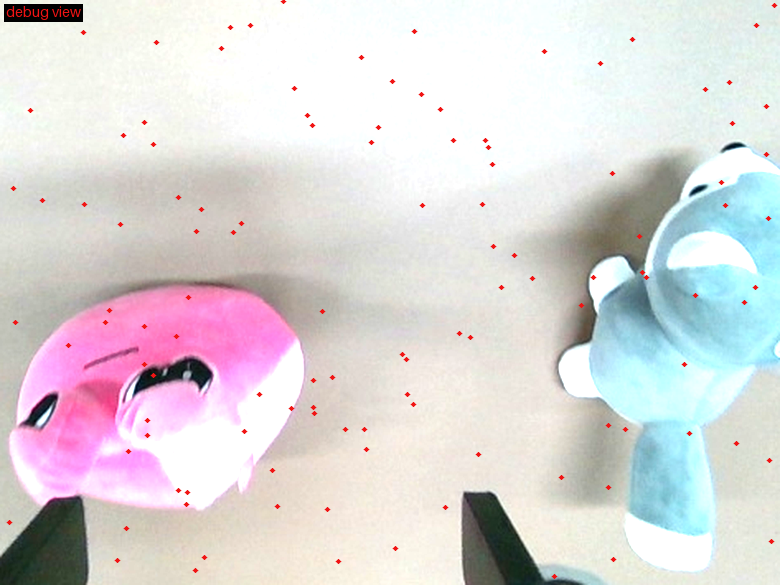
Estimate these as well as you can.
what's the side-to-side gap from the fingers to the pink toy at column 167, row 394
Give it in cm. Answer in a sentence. The side offset from the fingertips to the pink toy at column 167, row 394 works out to 6.1 cm left.
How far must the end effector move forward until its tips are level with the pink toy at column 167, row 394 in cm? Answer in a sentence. Measured along the approach axis, the fingertips are short of the pink toy at column 167, row 394 by 14.7 cm.
